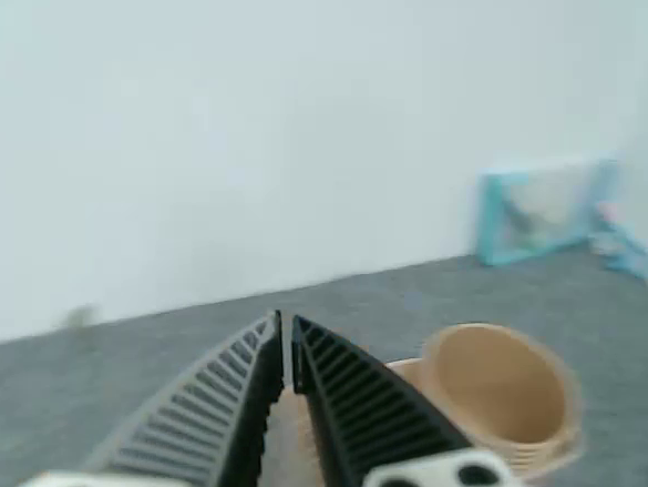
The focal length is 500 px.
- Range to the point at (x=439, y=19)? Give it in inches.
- about 18.9in
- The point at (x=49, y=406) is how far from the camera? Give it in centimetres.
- about 42.4cm
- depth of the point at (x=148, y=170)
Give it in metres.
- about 0.454m
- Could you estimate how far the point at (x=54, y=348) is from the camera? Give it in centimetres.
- about 47.3cm
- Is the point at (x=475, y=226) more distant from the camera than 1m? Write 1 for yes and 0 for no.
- 0
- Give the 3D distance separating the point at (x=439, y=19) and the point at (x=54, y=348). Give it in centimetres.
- about 47.9cm
